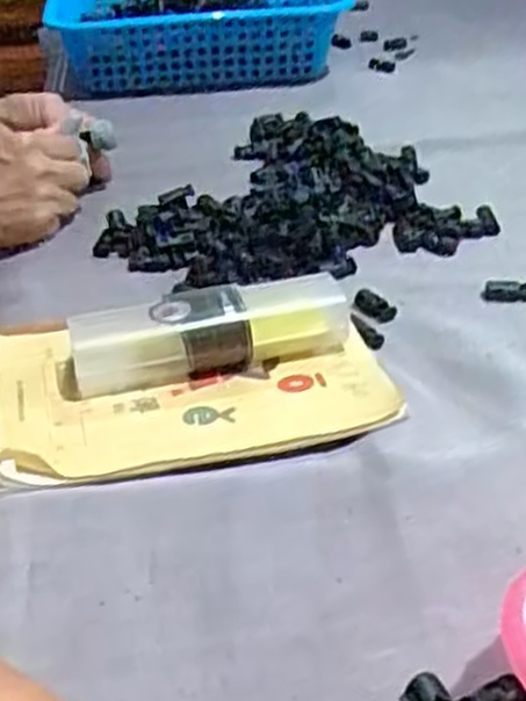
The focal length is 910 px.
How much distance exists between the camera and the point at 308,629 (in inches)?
14.27

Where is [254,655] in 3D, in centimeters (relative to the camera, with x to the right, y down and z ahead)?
(-0.3, 11.7, 35.3)

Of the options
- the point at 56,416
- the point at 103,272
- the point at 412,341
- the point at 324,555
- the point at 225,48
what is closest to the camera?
the point at 324,555

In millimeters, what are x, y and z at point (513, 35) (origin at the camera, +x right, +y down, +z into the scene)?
(261, -329, 962)

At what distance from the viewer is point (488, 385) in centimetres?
51.1

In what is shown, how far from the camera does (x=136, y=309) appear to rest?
50.0 centimetres

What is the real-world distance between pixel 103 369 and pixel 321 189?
9.96 inches

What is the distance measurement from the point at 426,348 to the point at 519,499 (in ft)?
0.460

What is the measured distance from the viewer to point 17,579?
0.377m

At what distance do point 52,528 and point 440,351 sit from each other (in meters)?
0.255

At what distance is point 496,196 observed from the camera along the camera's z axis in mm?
690

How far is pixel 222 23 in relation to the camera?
2.758 ft

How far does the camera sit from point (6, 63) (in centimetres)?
149.3

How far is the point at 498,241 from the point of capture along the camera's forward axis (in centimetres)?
64.1

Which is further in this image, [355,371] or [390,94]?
[390,94]

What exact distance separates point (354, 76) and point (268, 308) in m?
0.499

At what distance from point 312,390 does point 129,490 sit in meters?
0.117

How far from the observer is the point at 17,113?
72.7cm

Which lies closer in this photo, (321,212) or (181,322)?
(181,322)

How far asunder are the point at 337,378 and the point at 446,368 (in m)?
0.069

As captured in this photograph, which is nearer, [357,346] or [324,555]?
[324,555]

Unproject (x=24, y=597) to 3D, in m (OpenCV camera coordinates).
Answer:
(-0.098, 0.102, 0.371)

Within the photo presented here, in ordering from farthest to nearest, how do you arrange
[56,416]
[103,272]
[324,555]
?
1. [103,272]
2. [56,416]
3. [324,555]
